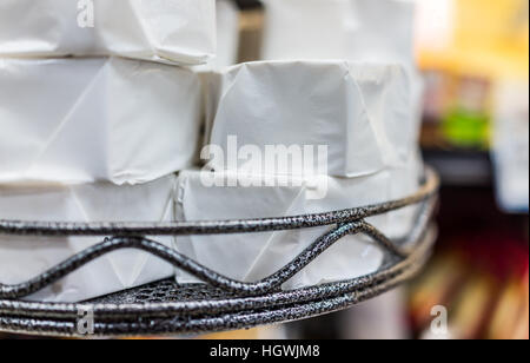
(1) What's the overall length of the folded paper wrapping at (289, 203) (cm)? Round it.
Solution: 11 cm
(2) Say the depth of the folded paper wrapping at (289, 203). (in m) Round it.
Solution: 0.36 m
